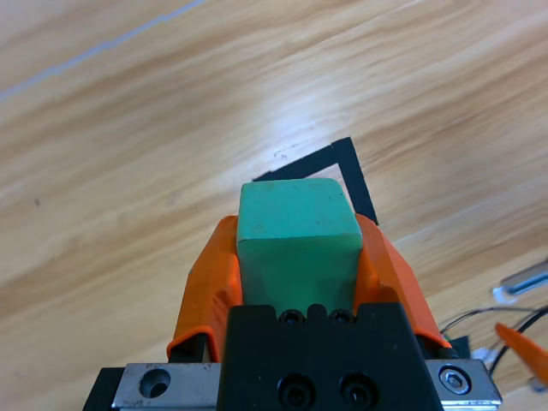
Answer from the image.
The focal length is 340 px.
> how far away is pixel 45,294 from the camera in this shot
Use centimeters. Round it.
34
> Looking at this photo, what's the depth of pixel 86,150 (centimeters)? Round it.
30
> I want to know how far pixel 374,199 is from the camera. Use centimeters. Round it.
35
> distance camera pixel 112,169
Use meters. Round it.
0.31
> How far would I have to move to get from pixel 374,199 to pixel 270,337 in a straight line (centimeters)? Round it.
30
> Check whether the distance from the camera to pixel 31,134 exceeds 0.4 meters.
No
